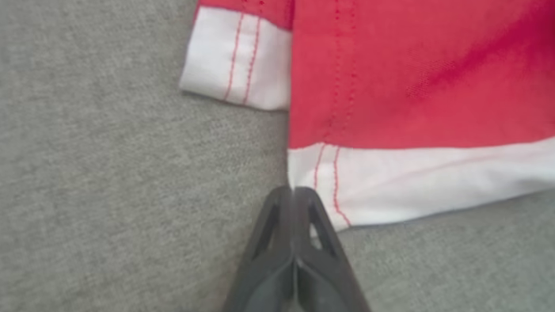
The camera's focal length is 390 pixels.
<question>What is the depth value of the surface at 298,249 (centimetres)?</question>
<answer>7.9 centimetres</answer>
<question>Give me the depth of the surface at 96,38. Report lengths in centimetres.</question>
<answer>11.9 centimetres</answer>
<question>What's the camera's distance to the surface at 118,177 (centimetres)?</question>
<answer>10.1 centimetres</answer>
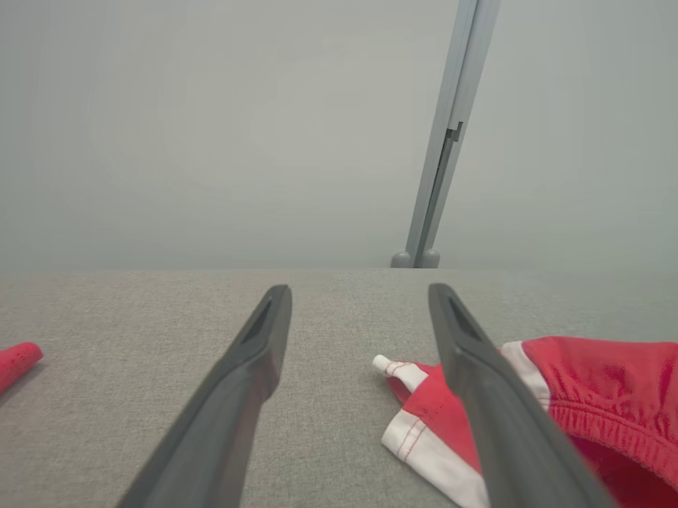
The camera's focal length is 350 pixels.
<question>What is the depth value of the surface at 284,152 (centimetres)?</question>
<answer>60.0 centimetres</answer>
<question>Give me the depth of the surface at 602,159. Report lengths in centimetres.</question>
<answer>68.2 centimetres</answer>
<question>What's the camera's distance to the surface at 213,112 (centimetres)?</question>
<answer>55.7 centimetres</answer>
